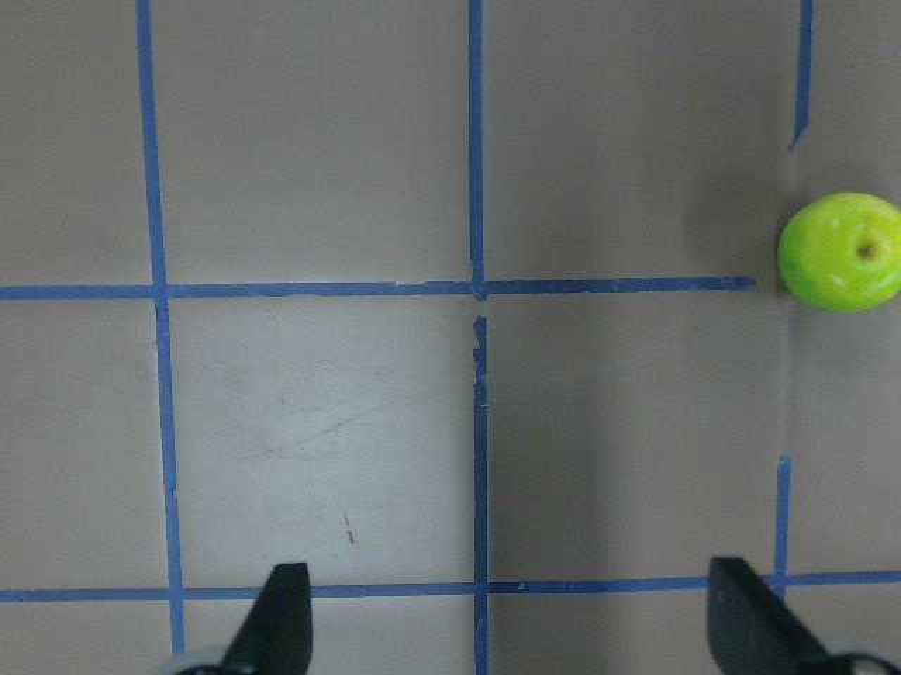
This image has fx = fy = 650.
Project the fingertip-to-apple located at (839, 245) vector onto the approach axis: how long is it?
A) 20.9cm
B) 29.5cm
B

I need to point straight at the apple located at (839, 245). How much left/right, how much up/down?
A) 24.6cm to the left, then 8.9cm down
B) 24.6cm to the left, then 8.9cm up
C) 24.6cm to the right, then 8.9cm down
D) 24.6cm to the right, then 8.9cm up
D

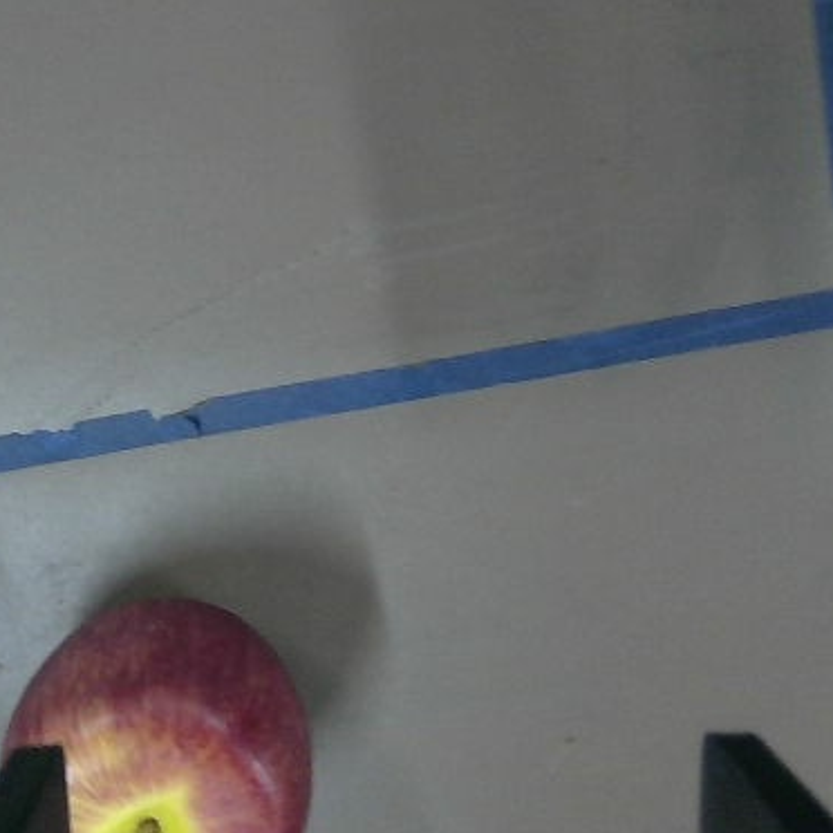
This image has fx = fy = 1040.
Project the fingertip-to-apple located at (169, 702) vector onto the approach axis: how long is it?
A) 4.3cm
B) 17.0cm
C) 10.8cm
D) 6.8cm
D

